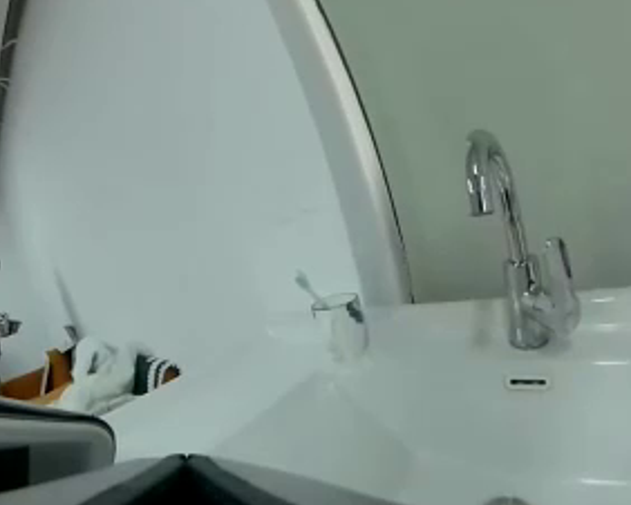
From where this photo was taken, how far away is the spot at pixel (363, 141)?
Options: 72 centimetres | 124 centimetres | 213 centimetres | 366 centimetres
72 centimetres
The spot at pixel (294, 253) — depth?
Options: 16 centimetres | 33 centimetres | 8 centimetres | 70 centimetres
70 centimetres
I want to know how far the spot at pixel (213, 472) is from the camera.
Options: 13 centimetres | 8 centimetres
8 centimetres
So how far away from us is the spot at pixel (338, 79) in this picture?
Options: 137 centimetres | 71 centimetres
71 centimetres
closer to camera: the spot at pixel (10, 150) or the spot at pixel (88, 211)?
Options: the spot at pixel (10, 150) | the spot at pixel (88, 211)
the spot at pixel (88, 211)
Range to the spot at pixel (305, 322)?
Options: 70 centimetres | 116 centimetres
70 centimetres
